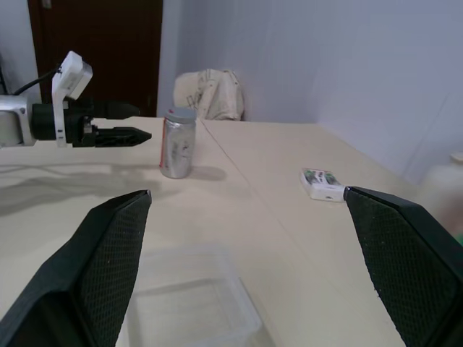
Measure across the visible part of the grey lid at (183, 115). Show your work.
True size ≈ 4.7 cm
Edge pixels: (165, 115), (195, 115)
Size in pixels = 195 − 165 = 30 px
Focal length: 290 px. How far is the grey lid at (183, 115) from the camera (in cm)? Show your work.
Depth = focal length × true size / size in pixels = 290 × 4.7 / 30 = 45.4 cm
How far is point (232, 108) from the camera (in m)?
1.317
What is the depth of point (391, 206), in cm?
7.8
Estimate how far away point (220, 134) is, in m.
0.695
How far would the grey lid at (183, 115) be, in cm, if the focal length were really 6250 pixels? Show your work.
Depth = focal length × true size / size in pixels = 6250 × 4.7 / 30 = 979.2 cm
